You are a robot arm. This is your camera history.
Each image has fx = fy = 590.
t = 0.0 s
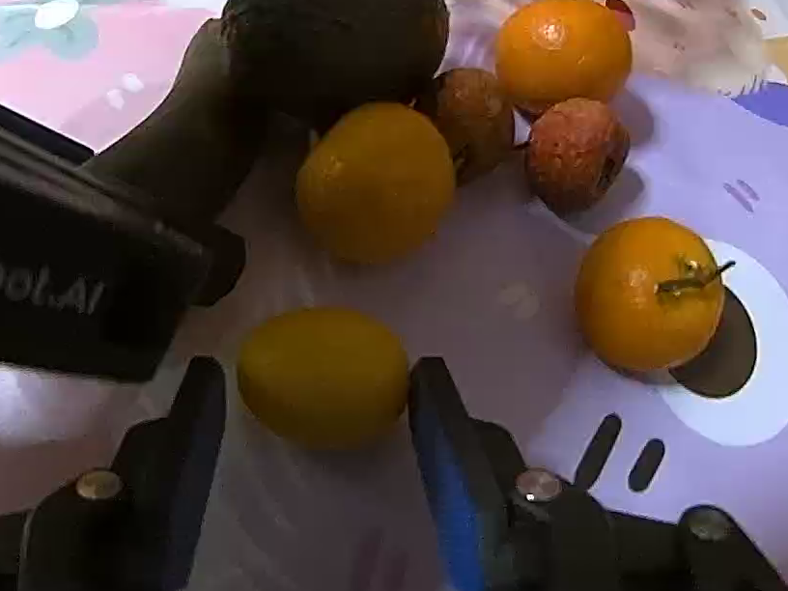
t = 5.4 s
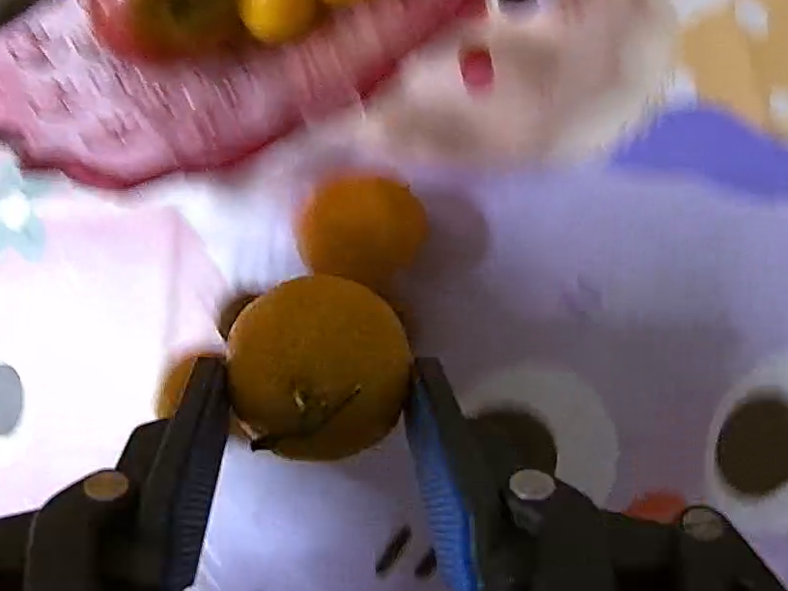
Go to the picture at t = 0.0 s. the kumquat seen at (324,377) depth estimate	11.0 centimeters
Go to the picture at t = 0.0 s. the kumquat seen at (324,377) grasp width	3.4 centimeters
